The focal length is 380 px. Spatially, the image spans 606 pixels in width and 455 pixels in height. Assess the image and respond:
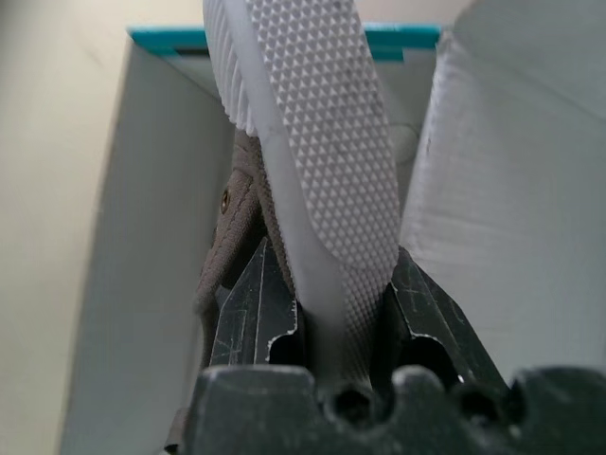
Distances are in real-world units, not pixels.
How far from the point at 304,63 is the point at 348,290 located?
39 millimetres

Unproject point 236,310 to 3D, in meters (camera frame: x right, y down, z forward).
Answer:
(-0.011, 0.014, 0.065)

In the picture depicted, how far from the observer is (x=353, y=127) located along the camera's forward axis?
0.199ft

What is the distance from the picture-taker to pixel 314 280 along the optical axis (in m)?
0.063

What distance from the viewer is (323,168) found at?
0.197 feet

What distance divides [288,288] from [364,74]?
39 mm

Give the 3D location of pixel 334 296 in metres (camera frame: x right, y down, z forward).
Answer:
(0.006, 0.012, 0.064)

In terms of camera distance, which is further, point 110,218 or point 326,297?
point 110,218

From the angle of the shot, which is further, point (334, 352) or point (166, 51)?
point (166, 51)

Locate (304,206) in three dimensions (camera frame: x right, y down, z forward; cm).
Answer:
(0.1, -0.3, 6.1)

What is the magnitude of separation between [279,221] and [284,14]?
0.111 feet

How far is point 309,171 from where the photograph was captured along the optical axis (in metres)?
0.060

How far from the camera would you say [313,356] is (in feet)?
0.225

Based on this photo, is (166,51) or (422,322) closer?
(422,322)

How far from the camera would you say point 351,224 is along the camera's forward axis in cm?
6.1

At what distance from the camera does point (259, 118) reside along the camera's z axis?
0.063m

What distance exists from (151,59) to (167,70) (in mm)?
12

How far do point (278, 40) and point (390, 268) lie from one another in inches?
1.70

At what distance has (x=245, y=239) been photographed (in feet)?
0.344

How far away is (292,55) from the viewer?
6.1 centimetres

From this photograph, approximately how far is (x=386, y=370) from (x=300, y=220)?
0.031m
